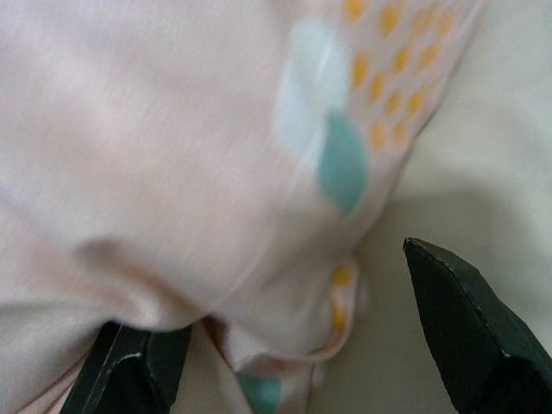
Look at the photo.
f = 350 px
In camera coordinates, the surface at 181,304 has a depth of 6.7 centimeters.
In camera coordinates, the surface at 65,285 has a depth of 6.5 centimeters.
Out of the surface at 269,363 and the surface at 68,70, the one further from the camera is the surface at 269,363.
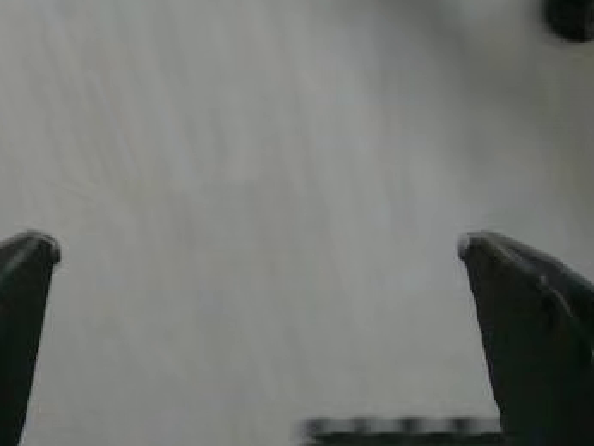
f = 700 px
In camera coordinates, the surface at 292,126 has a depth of 70.5 centimeters.
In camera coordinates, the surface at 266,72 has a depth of 68.4 centimeters.
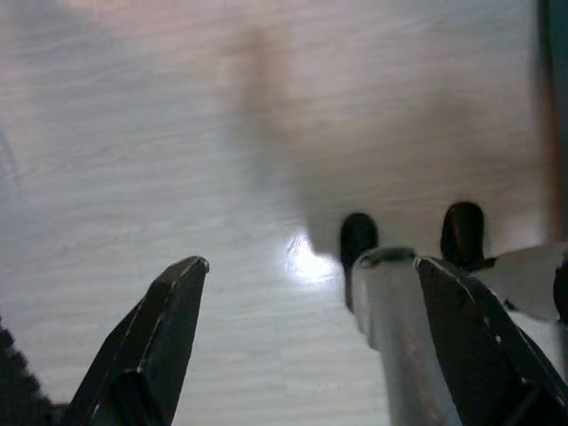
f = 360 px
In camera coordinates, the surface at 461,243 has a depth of 58.2 centimeters.
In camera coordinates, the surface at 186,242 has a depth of 62.6 centimeters.
